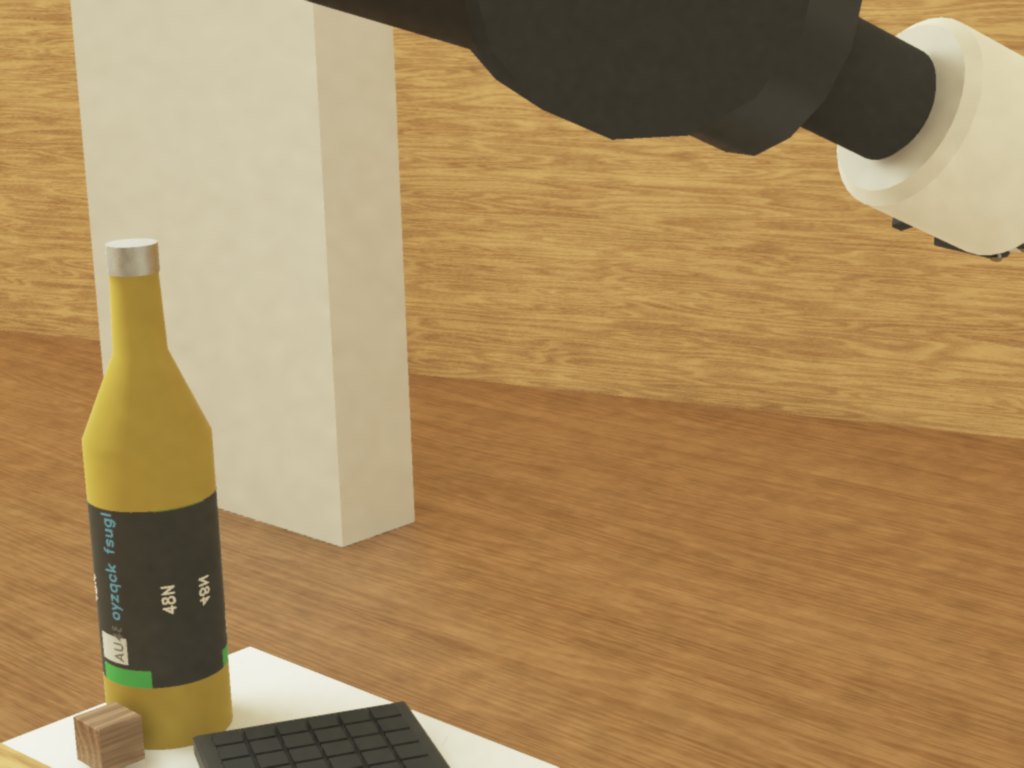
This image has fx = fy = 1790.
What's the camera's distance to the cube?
41.0 inches
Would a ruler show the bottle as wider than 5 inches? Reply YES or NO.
NO
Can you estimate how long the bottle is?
12.0 inches
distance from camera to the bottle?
40.9 inches
